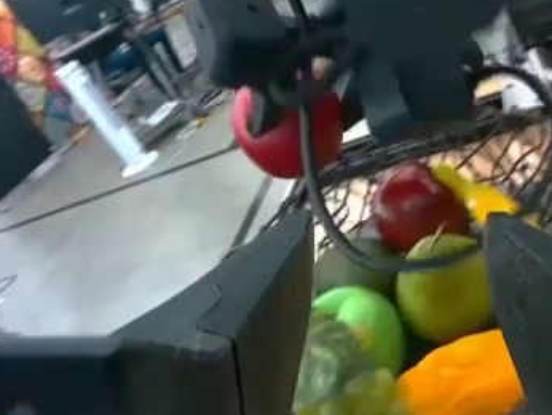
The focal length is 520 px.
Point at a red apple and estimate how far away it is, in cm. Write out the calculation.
Location: (409, 205)
Endpoints: (370, 217), (453, 193)
Apparent span = sqrt((453 - 370)^2 + (217 - 193)^2) = 86 px
True span: about 7.5 cm
Depth = focal length * true span / apparent span = 520 * 7.5 / 86 = 45.3 cm
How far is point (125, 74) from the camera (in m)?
3.955
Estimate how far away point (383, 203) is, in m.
0.448
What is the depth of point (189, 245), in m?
2.476
